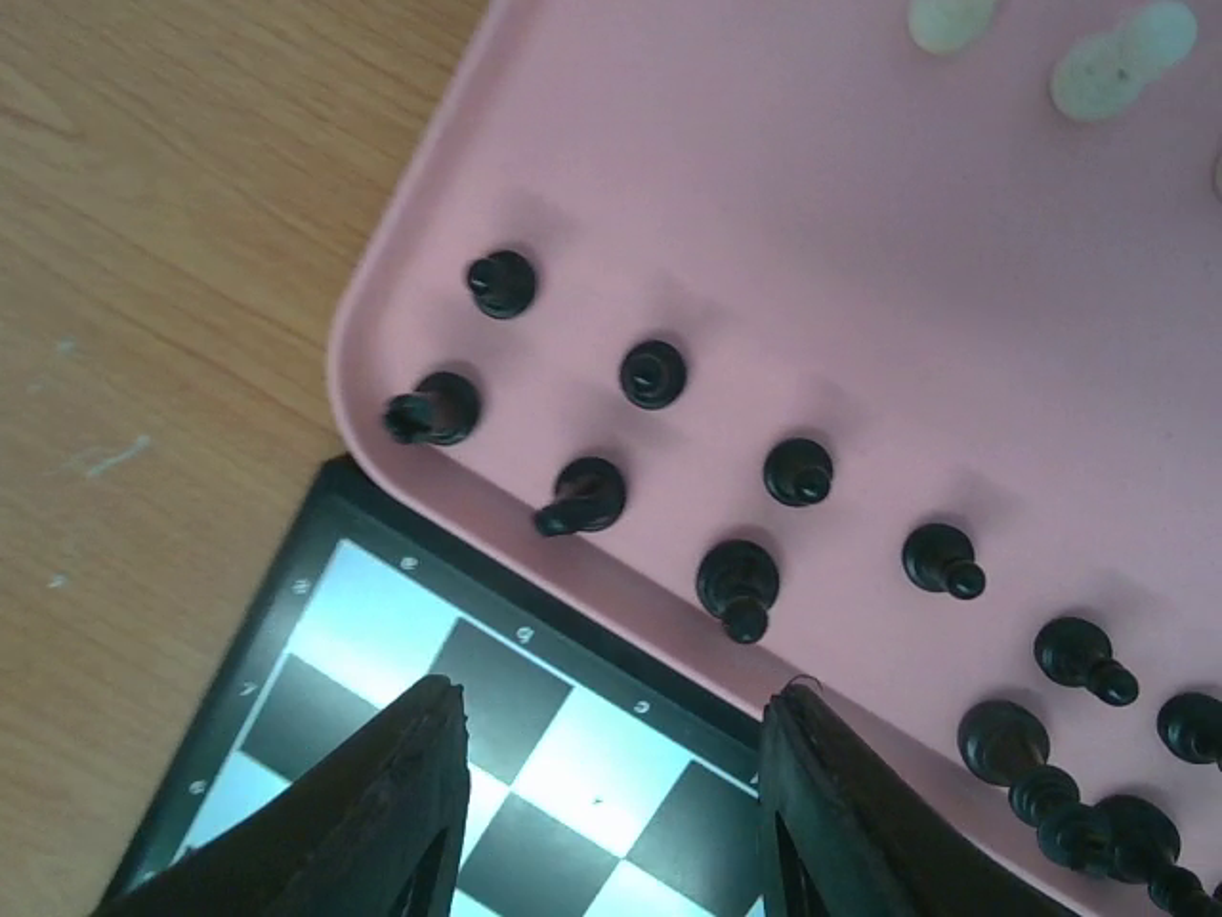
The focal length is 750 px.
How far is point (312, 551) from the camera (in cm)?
17.6
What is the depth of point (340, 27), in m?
0.175
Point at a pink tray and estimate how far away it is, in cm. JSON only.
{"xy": [948, 277], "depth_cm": 16.3}
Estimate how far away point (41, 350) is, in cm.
19.6
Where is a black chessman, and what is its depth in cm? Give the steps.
Position in the image: (1003, 740)
Endpoints: (972, 708), (1109, 864)
Size in pixels = √((1109 - 972)² + (864 - 708)²) = 208 px
Actual size ≈ 4.2 cm
Distance = focal length · actual size / size in pixels = 750 · 4.2 / 208 = 15.1 cm
